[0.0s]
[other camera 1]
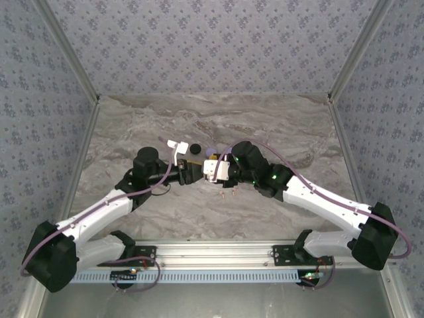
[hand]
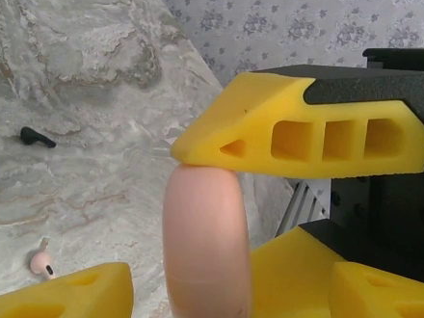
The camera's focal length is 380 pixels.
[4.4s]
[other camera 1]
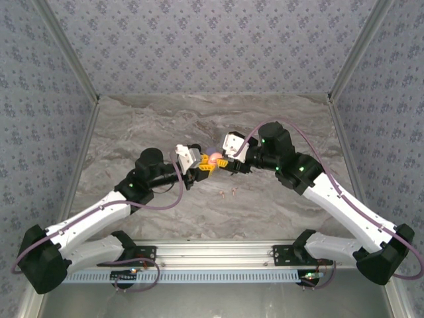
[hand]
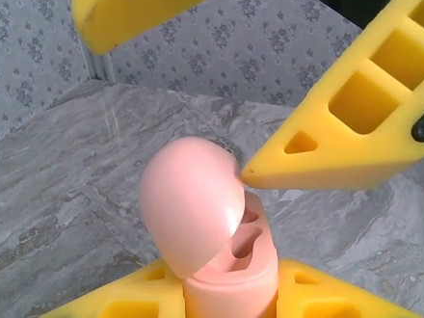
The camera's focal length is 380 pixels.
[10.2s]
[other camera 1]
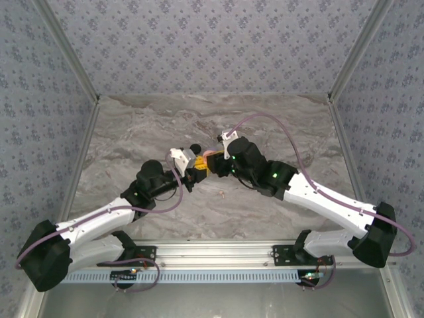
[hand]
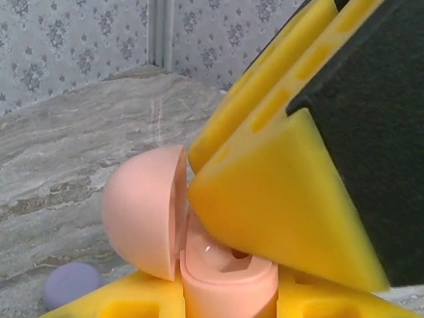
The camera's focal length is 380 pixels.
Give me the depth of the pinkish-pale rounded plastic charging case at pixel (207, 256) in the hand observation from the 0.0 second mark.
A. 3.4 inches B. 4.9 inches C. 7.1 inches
A
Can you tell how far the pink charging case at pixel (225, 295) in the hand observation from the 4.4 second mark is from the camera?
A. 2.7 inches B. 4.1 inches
A
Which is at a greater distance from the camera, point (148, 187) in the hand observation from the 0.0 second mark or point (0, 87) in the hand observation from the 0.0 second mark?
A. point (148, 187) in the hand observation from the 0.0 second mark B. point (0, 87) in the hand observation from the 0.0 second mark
A
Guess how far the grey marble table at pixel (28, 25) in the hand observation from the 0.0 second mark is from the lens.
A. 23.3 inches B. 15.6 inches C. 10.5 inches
B
